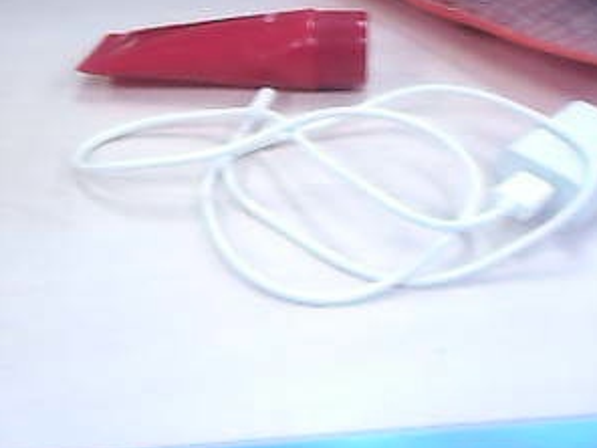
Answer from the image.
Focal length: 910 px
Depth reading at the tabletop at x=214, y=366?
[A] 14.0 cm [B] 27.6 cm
B
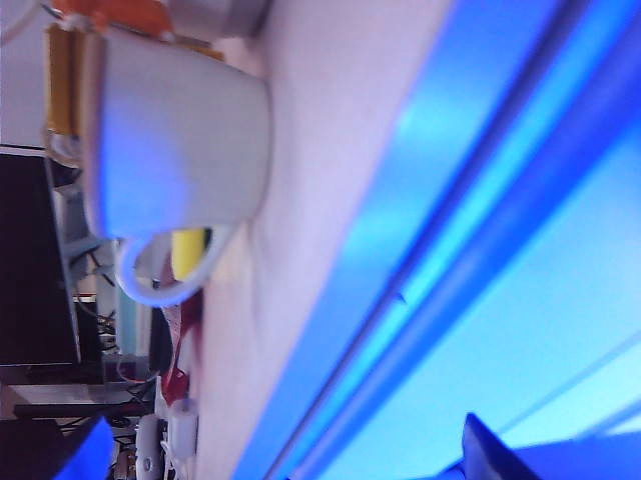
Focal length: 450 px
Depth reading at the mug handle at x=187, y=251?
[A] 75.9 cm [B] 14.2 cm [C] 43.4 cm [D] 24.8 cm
C
